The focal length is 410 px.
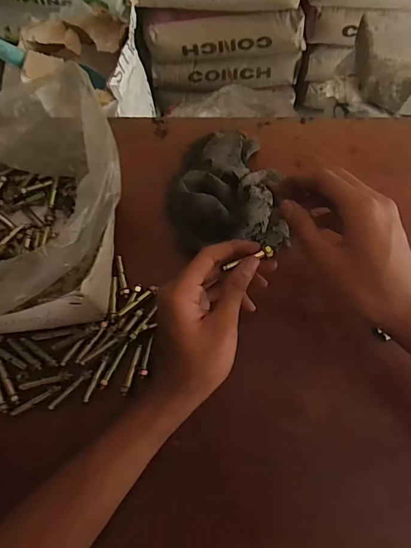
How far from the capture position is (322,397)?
384 mm

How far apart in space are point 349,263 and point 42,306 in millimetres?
260

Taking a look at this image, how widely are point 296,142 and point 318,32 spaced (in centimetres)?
71.0

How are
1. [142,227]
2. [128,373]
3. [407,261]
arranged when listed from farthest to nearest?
[142,227]
[128,373]
[407,261]

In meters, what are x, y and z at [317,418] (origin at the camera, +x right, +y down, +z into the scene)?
(0.102, 0.131, 0.378)

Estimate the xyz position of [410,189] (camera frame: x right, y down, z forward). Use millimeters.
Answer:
(233, -96, 451)

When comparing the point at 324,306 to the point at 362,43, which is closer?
the point at 324,306

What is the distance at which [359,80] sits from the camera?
756 millimetres

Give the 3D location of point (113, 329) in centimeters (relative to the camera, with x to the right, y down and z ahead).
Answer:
(-8.8, 5.3, 40.5)

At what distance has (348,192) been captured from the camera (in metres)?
0.30

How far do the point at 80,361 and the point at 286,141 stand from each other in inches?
13.24

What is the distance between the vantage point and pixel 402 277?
0.29 metres

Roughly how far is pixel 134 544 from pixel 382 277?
283 millimetres

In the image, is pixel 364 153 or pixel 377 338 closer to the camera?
pixel 377 338

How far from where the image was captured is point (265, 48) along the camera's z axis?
1.01 m

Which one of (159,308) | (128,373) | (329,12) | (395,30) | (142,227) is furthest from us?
(329,12)

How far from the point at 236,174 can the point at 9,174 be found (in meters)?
0.26

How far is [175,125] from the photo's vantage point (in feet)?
1.66

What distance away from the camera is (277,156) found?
1.572ft

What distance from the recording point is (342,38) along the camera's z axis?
995mm

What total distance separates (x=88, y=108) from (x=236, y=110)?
607mm

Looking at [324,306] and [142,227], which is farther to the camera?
[142,227]

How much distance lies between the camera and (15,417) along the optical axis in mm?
389
